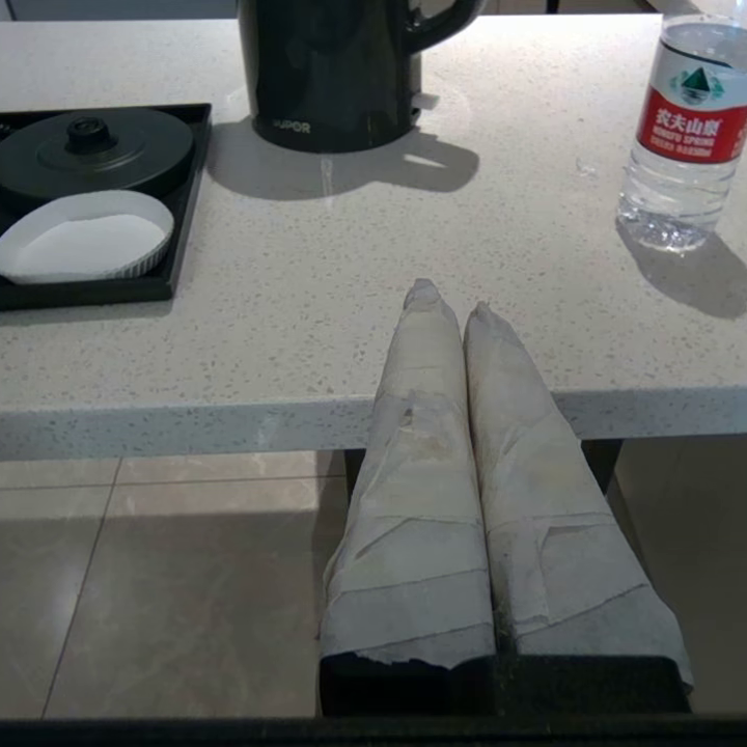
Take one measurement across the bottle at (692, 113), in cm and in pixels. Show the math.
Physical span ≈ 5.9 cm
Edge pixels: (646, 97), (746, 132)
Apparent span = √((746 − 646)² + (132 − 97)²) = 106 px
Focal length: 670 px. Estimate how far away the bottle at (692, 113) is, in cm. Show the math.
Distance from the camera = focal length × physical span ÷ apparent span = 670 × 5.9 ÷ 106 = 37.3 cm
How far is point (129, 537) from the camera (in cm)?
127.3
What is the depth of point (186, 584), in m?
1.21
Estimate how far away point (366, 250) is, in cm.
42.7
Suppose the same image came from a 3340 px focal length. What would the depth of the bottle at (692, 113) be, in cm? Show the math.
Distance from the camera = focal length × physical span ÷ apparent span = 3340 × 5.9 ÷ 106 = 185.9 cm
